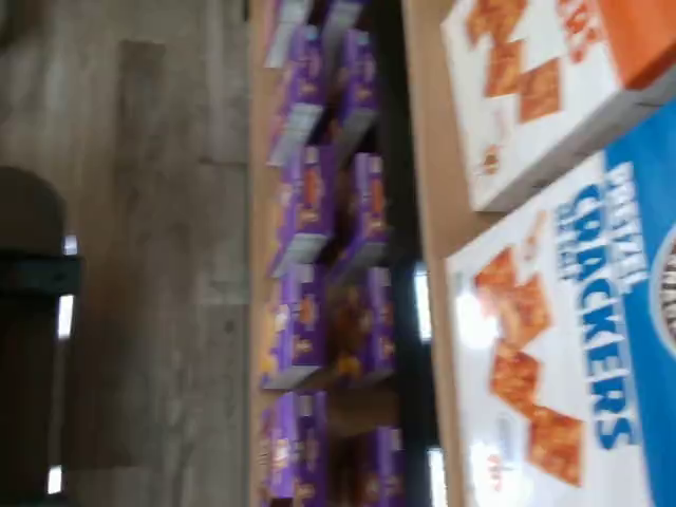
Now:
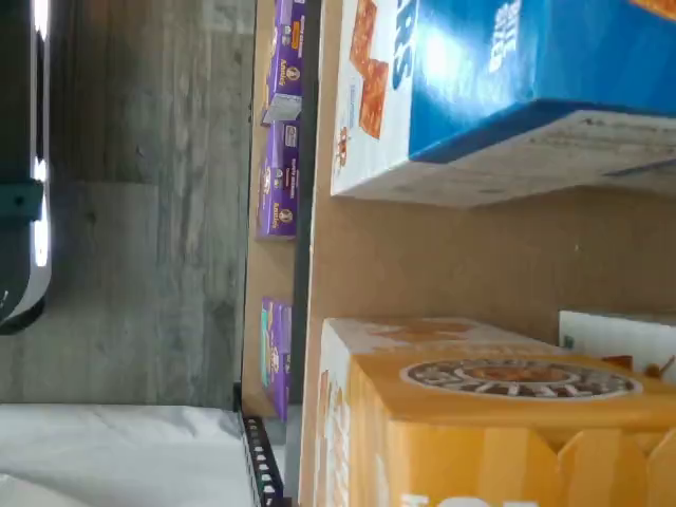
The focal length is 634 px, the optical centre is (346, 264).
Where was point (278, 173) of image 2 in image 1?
[296, 448]
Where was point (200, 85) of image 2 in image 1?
[192, 357]
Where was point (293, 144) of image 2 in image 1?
[308, 416]
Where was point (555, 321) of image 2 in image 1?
out of view
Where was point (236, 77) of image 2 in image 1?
[227, 346]
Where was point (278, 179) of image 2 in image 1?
[296, 453]
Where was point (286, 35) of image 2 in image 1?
[294, 313]
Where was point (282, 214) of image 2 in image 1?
[303, 492]
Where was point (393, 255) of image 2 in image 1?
out of view
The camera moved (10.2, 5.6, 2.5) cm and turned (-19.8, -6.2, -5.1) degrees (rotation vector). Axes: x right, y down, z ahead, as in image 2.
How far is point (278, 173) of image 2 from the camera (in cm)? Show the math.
Match in image 1: (296, 448)
Lens distortion: small
Without the rotation = (296, 448) rotated by (19.8, 6.2, 5.1) degrees = (360, 222)
Disparity in x = 360 − 278 = 82 px
Pixels from centre = 360 − 346 = 14 px
Depth = (focal length × move right − pixels from centre × move ahead) ÷ disparity = (634 × 10.2 − 14 × 2.5) ÷ 82 = (6466.8 − 35) ÷ 82 = 6431.8 ÷ 82 = 78.4 cm
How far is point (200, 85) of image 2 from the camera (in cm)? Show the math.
Match in image 1: (192, 357)
Lens distortion: small
Without the rotation = (192, 357) rotated by (19.8, 6.2, 5.1) degrees = (264, 125)
Disparity in x = 264 − 200 = 64 px
Pixels from centre = 264 − 346 = -82 px
Depth = (focal length × move right − pixels from centre × move ahead) ÷ disparity = (634 × 10.2 − (-82) × 2.5) ÷ 64 = (6466.8 − (-205)) ÷ 64 = 6671.8 ÷ 64 = 104.2 cm
